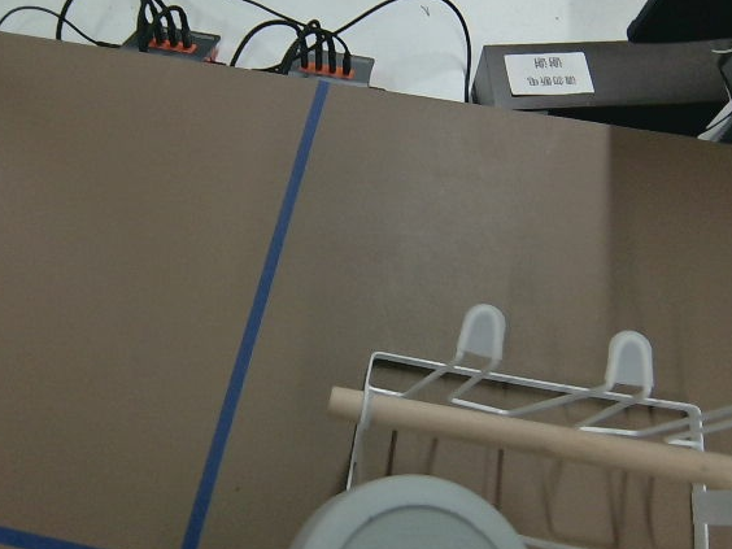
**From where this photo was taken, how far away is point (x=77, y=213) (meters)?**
0.475 m

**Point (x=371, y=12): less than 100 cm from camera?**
yes

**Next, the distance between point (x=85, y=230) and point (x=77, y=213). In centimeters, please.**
1.8 cm

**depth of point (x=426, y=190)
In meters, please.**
0.489 m

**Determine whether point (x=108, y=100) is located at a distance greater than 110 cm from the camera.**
no

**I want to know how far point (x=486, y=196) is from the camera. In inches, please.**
19.2 in

